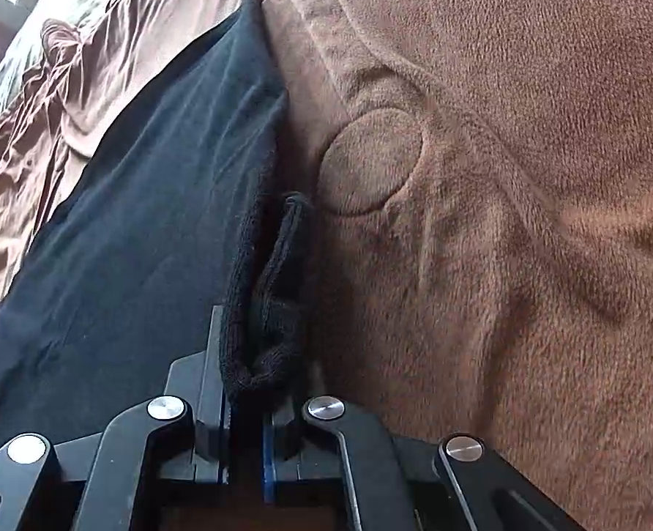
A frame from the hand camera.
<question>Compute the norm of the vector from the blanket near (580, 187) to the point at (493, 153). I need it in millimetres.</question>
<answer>33</answer>
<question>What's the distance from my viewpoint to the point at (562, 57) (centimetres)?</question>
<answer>13.8</answer>
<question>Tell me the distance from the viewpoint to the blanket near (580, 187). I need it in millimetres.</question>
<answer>126</answer>
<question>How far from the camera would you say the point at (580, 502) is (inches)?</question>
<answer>3.7</answer>
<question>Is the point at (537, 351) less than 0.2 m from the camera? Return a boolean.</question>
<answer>True</answer>
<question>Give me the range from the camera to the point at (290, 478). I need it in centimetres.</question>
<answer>7.2</answer>
